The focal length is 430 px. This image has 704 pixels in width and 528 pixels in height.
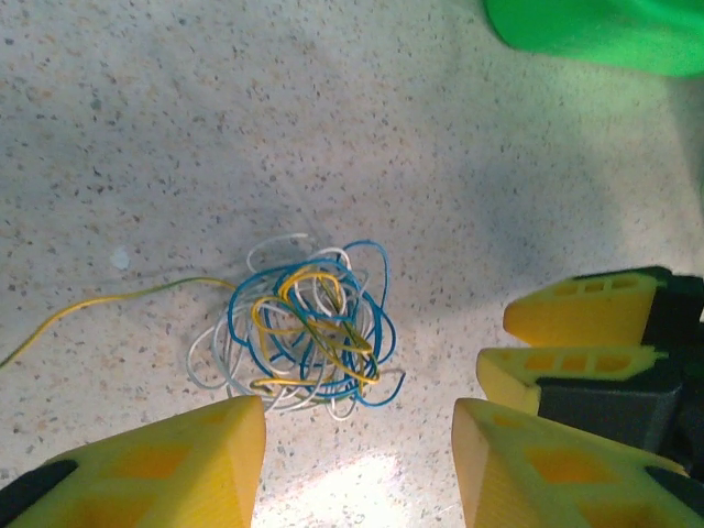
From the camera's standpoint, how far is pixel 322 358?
8.52 inches

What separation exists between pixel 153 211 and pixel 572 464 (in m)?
0.188

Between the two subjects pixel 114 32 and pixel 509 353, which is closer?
pixel 509 353

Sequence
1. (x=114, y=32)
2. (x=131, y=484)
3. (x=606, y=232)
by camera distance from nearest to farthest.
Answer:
(x=131, y=484) → (x=114, y=32) → (x=606, y=232)

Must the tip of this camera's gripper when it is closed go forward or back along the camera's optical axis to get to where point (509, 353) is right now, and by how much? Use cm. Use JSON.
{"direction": "forward", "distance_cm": 7.4}

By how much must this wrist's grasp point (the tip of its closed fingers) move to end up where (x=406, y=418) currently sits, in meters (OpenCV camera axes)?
(0.030, 0.054, 0.149)

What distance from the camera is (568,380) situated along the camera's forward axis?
0.139 meters

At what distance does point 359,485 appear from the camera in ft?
0.733

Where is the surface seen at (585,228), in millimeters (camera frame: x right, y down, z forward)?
(185, -28, 337)

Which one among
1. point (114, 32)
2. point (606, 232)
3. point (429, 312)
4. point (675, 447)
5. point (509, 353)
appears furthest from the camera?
point (606, 232)

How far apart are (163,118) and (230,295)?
0.298 ft

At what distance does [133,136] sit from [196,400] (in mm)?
125

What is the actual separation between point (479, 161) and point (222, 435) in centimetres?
26.6

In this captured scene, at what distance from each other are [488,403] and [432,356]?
6.80 inches

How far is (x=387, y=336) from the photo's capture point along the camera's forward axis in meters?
0.244

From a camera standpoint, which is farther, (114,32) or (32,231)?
(114,32)

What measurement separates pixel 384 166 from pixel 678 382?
0.181 meters

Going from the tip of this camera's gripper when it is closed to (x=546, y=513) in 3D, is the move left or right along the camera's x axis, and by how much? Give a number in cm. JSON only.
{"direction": "right", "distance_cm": 2.3}

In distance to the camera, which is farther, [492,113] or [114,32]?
[492,113]

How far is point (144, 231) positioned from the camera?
0.194 metres

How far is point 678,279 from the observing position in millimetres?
174

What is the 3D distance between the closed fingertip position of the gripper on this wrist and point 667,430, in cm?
9.8

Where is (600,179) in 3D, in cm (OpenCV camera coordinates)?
(20.7, -7.0, 35.5)

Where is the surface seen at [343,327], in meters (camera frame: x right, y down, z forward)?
(-0.004, 0.031, 0.211)

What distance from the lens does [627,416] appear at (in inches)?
4.93

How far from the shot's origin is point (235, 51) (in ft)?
0.737

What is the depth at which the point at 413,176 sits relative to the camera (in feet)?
0.875
